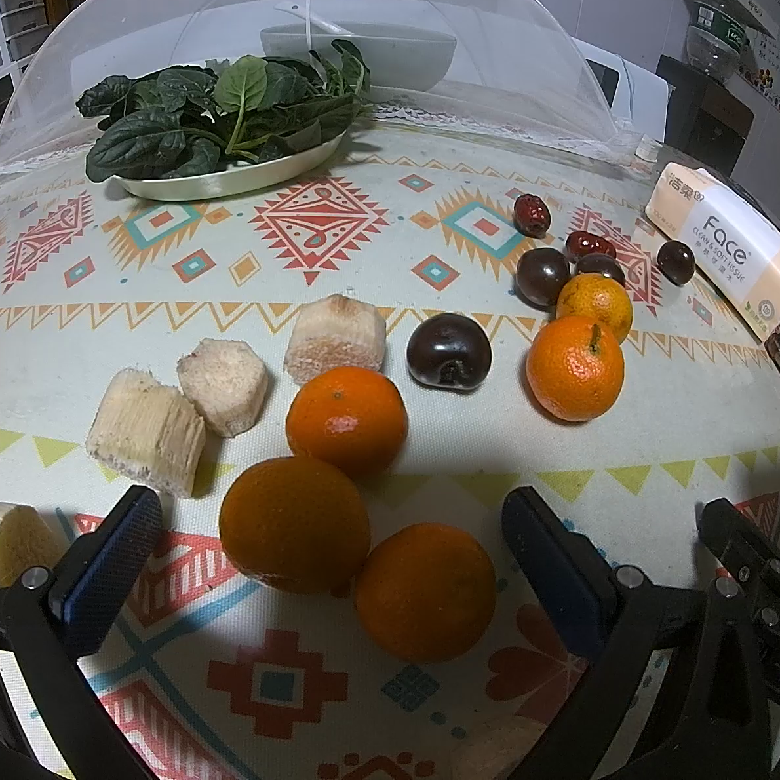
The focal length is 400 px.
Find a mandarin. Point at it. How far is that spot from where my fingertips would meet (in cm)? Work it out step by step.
Where the fingertips would meet: pixel (332, 477), depth ≈ 13.1 cm
Mandarin: pixel (349, 420), depth ≈ 10.1 cm
Ahead = object depth - fingertip depth = 10.1 - 13.1 = -3.0 cm
Right of the fingertips ≈ 0.4 cm
Down from the fingertips ≈ -2.3 cm
Straight-line distance = √(ahead² + right² + down²) = √((-3.0)² + 0.4² + (-2.3)²) = 3.8 cm
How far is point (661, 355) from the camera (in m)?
0.15
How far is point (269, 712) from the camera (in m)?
0.08
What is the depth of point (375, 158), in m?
0.25
